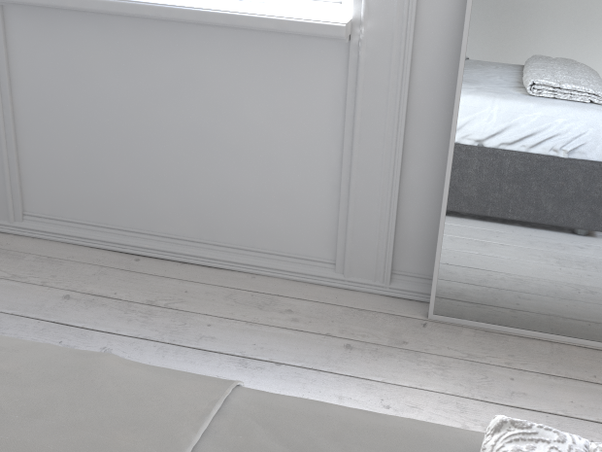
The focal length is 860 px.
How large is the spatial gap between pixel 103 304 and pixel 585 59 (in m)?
1.49

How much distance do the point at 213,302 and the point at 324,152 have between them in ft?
1.81

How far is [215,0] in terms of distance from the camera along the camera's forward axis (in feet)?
8.13

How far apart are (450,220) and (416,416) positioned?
23.1 inches

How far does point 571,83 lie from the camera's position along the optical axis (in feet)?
7.18

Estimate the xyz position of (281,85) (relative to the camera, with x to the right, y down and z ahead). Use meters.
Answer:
(-0.06, -0.41, 2.49)

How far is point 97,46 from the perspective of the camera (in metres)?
2.60

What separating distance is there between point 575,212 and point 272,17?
3.18ft

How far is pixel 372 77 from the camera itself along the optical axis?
239 centimetres

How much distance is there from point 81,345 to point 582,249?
1376 millimetres

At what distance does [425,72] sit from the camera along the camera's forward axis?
7.74 ft

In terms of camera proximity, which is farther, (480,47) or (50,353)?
(480,47)

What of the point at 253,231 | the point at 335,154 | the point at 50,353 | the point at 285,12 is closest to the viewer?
the point at 50,353

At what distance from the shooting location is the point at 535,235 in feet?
7.69

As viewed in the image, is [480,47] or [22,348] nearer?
[22,348]

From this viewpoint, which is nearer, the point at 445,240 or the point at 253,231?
the point at 445,240

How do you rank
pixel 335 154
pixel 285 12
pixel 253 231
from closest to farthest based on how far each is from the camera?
1. pixel 285 12
2. pixel 335 154
3. pixel 253 231

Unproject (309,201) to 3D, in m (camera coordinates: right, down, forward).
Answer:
(0.03, -0.07, 2.61)

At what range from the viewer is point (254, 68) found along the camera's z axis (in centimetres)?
249

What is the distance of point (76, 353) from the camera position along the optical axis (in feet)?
4.37

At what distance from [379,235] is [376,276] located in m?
0.14

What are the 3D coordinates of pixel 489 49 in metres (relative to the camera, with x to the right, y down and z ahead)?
(0.49, -0.46, 2.21)

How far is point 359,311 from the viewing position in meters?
2.53
